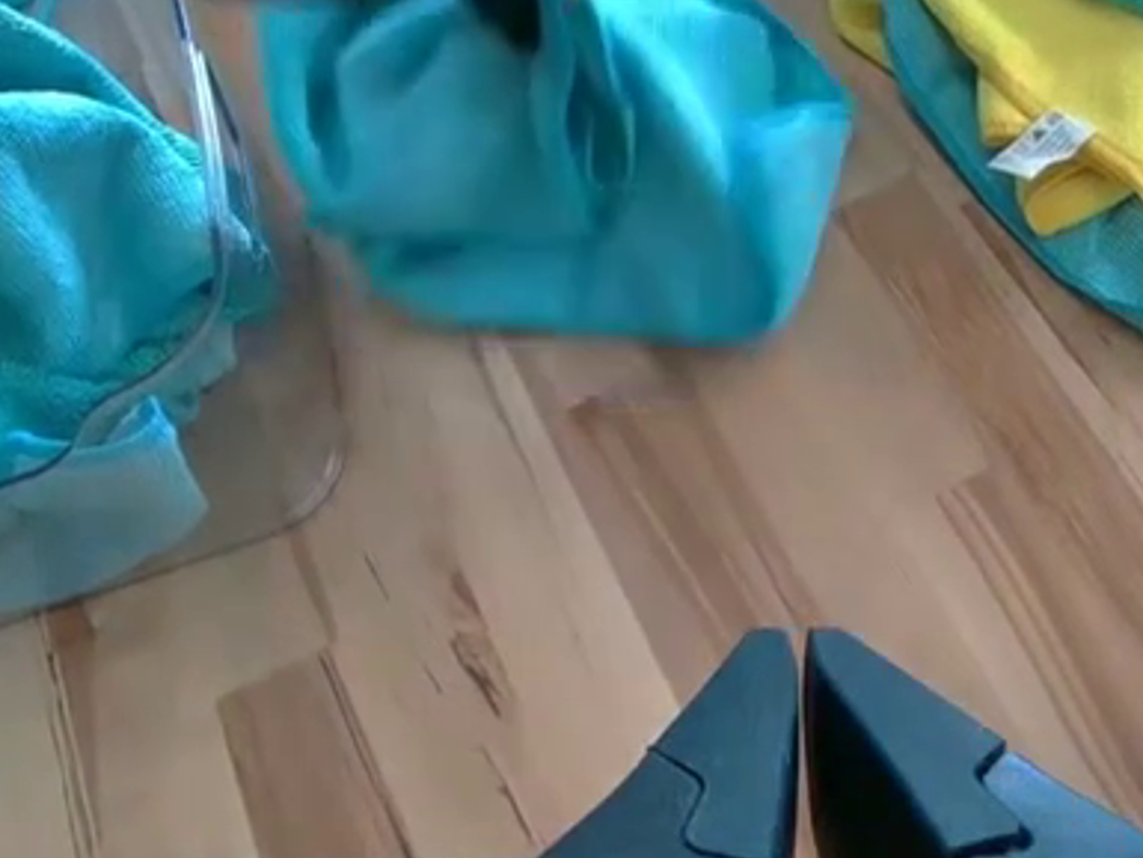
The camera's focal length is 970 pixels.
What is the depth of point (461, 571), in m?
0.319
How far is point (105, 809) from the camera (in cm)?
29.5
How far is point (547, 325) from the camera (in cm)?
35.2
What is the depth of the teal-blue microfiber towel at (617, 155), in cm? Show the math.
Actual span ≈ 19.6 cm
Edges: (286, 155), (841, 155)
Span in the image = 841 - 286 = 555 px
Depth = focal length * actual span / span in the image = 970 * 19.6 / 555 = 34.3 cm
